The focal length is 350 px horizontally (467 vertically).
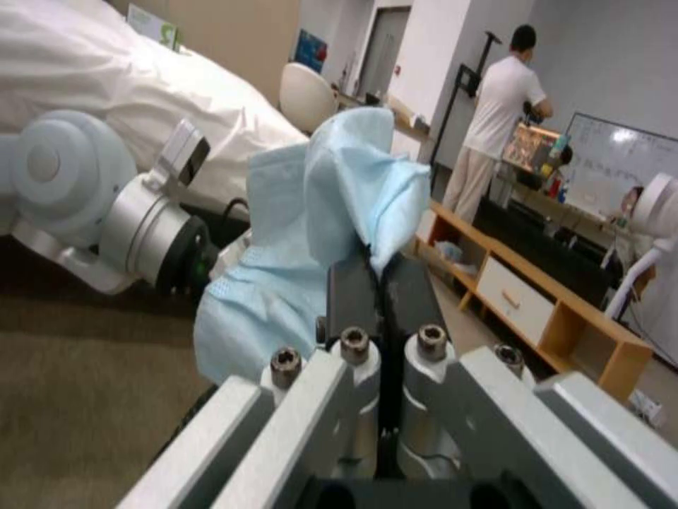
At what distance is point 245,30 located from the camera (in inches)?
145.38

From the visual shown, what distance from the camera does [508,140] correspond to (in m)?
2.916

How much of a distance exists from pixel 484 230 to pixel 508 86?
0.986 meters

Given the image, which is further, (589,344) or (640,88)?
(640,88)

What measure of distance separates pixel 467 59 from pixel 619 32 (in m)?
2.042

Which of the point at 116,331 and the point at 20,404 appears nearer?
the point at 20,404

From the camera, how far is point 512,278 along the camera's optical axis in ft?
6.316

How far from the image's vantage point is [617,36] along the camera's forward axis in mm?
4442

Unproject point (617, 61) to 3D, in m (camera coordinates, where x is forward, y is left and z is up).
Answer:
(4.398, -3.579, 1.861)

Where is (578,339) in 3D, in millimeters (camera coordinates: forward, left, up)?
(1826, -1277, -339)

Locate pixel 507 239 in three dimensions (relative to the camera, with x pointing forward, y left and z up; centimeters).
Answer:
(231.2, -113.5, 8.0)

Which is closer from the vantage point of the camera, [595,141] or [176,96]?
[176,96]

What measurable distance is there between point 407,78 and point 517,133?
6.176 ft

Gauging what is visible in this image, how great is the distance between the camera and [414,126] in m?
3.302

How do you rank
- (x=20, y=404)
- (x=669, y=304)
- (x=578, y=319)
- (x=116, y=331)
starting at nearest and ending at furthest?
1. (x=20, y=404)
2. (x=116, y=331)
3. (x=578, y=319)
4. (x=669, y=304)

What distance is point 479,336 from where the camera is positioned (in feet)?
6.602

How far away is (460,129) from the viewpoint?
4.510m

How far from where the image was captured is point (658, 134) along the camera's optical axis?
389.7 cm

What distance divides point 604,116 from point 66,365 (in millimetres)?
5666

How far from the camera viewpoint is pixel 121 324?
3.171ft

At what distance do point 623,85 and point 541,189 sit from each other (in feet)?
7.514

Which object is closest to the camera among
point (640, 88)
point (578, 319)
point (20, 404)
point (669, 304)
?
point (20, 404)

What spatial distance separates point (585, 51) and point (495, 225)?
12.552 ft
